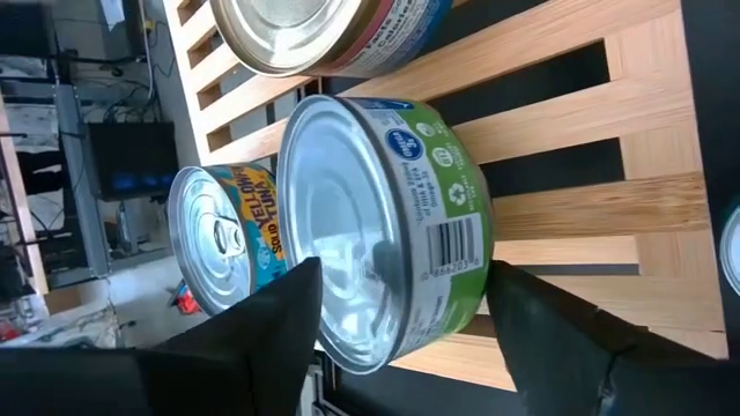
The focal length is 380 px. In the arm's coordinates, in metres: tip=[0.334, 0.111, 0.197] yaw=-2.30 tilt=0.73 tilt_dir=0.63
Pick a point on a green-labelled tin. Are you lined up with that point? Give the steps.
Green-labelled tin: pixel (387, 225)
Spot straight below the gripper: (407, 276)
Error right in the image ≈ 0.003 m
Error up in the image ≈ 0.019 m
Image right, in the arm's axes = (cos(yaw), sin(yaw)) = (cos(-2.30), sin(-2.30)) = (-0.666, -0.746)
Image up, in the arm's axes = (-sin(yaw), cos(yaw)) = (0.746, -0.666)
Move = error right × image right + error up × image up = 0.003 × (-0.666, -0.746) + 0.019 × (0.746, -0.666) = (0.012, -0.015) m
New position = tip + move = (0.334, 0.111) + (0.012, -0.015) = (0.346, 0.096) m
Distance to move = √(0.012² + (-0.015)²) = 0.019 m
Lined up (within 0.02 m)? 0.019 < 0.02, so yes
